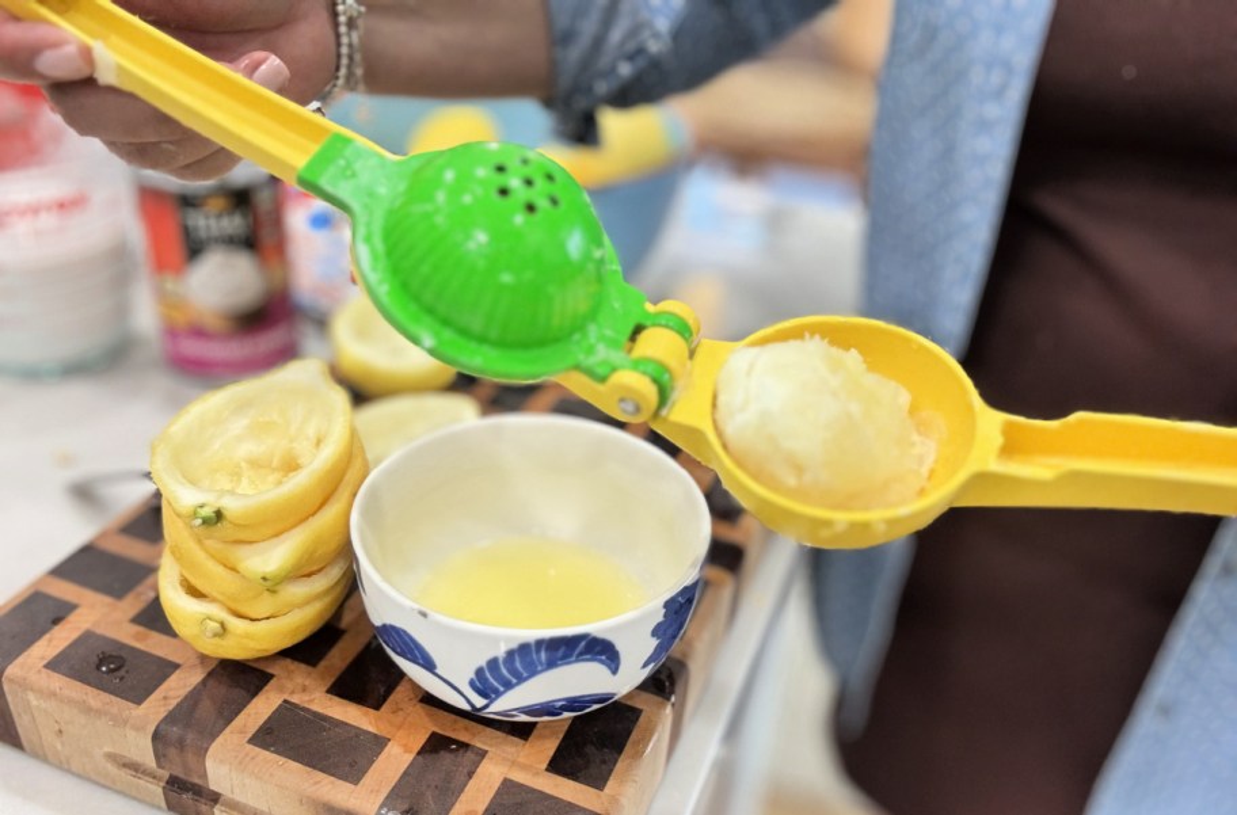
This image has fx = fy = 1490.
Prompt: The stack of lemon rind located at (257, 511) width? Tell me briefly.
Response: The breadth of the stack of lemon rind located at (257, 511) is about 6.5 centimetres.

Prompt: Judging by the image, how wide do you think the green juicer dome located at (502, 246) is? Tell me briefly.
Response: The width of the green juicer dome located at (502, 246) is 6.5 centimetres.

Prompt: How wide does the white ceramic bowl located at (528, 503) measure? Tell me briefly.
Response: The physical width of the white ceramic bowl located at (528, 503) comes out to 12.5 centimetres.

